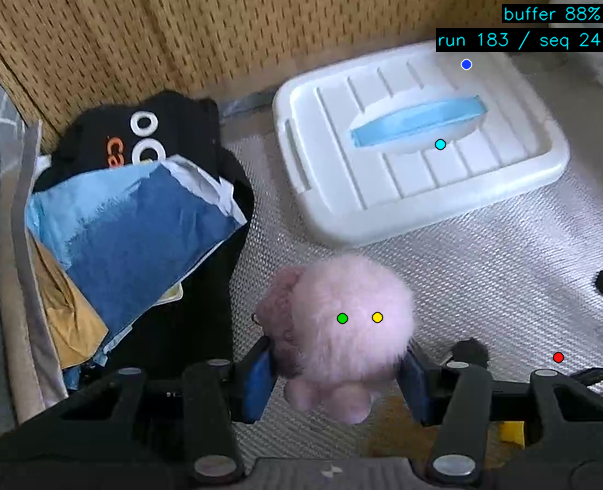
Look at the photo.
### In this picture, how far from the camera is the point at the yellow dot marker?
The point at the yellow dot marker sits about 126 mm away.

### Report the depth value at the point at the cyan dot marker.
Approximately 349 mm.

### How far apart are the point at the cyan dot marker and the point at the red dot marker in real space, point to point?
Estimated: 214 mm.

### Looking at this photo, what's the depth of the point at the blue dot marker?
I'd estimate 379 mm.

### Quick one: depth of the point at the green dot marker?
Its depth is about 125 mm.

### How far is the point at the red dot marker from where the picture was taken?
Around 273 mm.

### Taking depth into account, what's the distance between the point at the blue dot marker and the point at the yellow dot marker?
Best guess: 364 mm.

